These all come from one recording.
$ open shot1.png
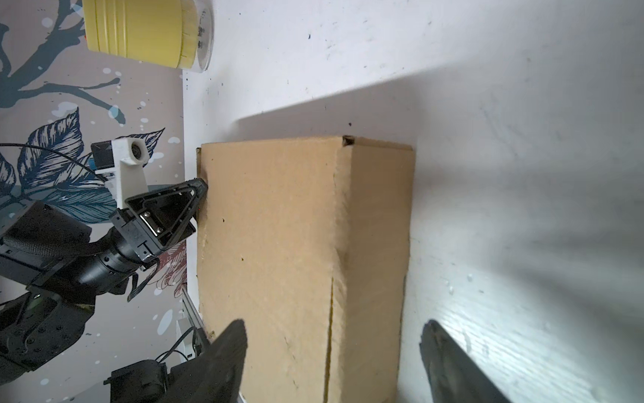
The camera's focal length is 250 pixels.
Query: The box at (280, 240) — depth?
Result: 155 millimetres
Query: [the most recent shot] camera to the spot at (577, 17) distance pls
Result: 81 millimetres
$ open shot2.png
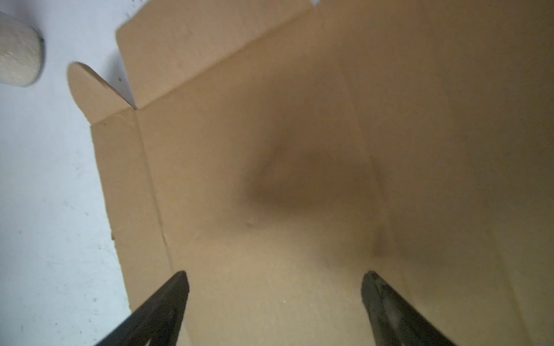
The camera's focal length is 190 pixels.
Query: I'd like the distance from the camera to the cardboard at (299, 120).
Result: 128 millimetres
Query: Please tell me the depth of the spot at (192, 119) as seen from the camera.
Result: 152 millimetres
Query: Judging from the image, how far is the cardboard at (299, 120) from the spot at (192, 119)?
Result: 84 millimetres
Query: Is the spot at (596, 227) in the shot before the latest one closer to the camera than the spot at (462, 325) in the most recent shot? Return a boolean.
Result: true
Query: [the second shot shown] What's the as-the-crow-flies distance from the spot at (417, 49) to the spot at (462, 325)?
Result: 143 millimetres
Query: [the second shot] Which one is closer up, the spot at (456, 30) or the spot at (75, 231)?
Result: the spot at (456, 30)
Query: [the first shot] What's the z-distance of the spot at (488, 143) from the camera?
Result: 108 millimetres
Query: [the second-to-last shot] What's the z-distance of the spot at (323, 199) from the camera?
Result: 118 millimetres
